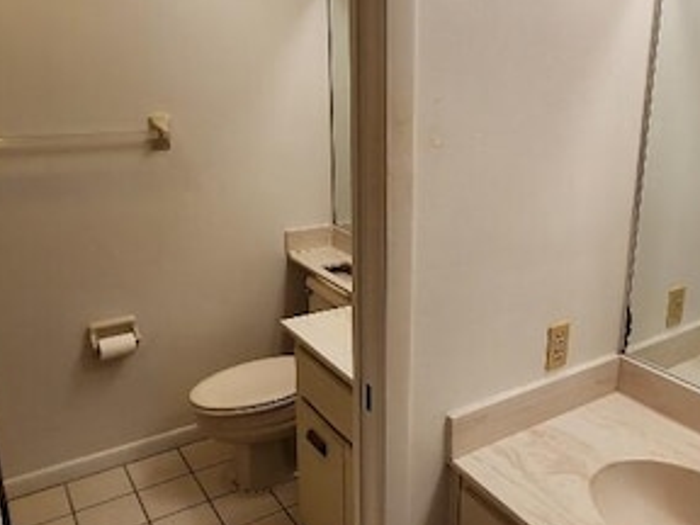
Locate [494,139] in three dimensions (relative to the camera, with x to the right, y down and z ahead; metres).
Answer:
(0.29, -0.24, 1.15)

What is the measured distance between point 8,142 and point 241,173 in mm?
787

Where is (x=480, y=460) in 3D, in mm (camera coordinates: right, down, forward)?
(284, 416, 1270)

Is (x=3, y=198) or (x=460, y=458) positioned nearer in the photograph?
(x=460, y=458)

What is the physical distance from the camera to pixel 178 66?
242cm

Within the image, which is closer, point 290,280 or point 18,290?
point 18,290

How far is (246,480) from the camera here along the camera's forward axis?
2424 mm

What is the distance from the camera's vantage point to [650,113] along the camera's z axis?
1.34 meters

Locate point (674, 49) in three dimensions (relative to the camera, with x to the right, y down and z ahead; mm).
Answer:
(762, -497, 1315)

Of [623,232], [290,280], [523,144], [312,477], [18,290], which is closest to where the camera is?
[523,144]

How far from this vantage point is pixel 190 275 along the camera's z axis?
104 inches

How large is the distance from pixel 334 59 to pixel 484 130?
66.9 inches

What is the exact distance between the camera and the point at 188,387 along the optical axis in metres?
2.74

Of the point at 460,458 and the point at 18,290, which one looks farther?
the point at 18,290

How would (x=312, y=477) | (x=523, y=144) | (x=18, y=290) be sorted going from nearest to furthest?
(x=523, y=144)
(x=312, y=477)
(x=18, y=290)

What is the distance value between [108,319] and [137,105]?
814mm

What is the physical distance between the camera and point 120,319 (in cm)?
255

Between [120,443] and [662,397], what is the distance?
6.95 ft

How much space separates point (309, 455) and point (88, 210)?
1217 mm

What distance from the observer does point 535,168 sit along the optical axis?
1.22 metres

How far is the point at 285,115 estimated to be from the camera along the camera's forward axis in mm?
2666

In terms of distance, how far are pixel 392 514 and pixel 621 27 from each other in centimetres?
114

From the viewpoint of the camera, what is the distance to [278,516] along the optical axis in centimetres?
231
